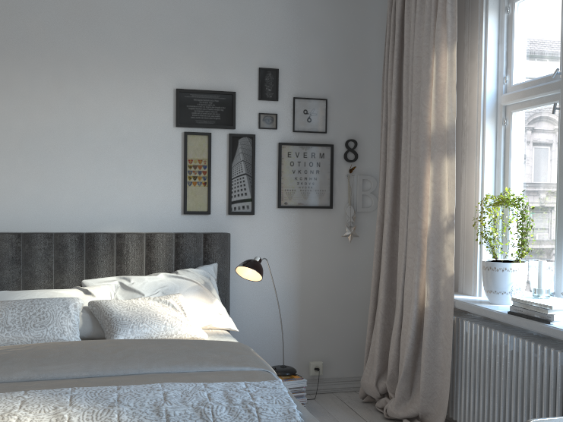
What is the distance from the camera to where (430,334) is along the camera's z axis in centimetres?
352

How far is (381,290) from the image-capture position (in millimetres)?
3953

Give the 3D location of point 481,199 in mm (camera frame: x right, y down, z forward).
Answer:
(1048, -61, 3533)

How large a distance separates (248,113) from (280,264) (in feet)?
3.20

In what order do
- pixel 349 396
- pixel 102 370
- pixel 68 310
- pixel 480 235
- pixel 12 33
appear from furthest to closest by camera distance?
pixel 349 396 → pixel 12 33 → pixel 480 235 → pixel 68 310 → pixel 102 370

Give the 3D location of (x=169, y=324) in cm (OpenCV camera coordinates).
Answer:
(-56, 56, 333)

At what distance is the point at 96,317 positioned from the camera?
131 inches

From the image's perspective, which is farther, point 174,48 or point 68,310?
point 174,48

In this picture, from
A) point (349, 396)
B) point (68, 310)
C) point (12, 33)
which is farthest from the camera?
point (349, 396)

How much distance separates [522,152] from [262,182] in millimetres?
1590

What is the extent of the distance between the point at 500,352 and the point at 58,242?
242 cm

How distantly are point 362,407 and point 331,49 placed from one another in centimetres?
226

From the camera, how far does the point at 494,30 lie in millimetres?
3522

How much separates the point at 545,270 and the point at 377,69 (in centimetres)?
199

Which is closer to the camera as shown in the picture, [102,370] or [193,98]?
[102,370]

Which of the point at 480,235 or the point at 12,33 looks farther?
the point at 12,33

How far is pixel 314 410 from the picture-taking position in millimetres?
3978

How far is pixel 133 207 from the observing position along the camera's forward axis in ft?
13.3

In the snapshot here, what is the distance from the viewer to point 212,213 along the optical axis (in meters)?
4.18

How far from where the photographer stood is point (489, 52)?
3515 millimetres

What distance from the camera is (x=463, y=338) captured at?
3.41 meters

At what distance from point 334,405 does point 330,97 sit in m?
1.94

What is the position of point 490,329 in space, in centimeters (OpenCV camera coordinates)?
(99, 56, 319)
